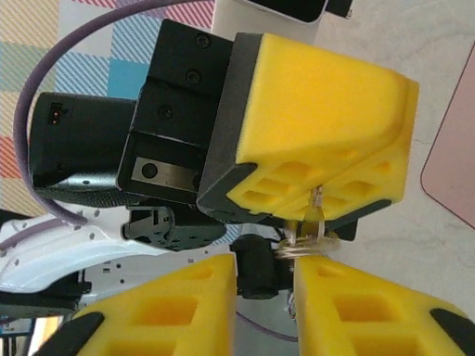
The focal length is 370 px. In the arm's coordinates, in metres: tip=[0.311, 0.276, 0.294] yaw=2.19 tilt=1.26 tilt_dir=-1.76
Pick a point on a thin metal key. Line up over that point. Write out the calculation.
Thin metal key: at (317, 206)
Where the gripper would land: right of the image
Gap right in the image: about 0.004 m
Gap up in the image: about 0.017 m
Image right, in the arm's axes = (cos(yaw), sin(yaw)) = (cos(2.19), sin(2.19)) = (-0.580, 0.814)
Image up, in the arm's axes = (-sin(yaw), cos(yaw)) = (-0.814, -0.580)
Move = gap right * image right + gap up * image up = 0.004 * (-0.580, 0.814) + 0.017 * (-0.814, -0.580) = (-0.016, -0.007) m
Goal = tip + move = (0.311, 0.276) + (-0.016, -0.007) = (0.295, 0.269) m
Distance to move = sqrt((-0.016)^2 + (-0.007)^2) = 0.017 m
Lined up already (within 0.02 m)? 0.017 < 0.02, so yes
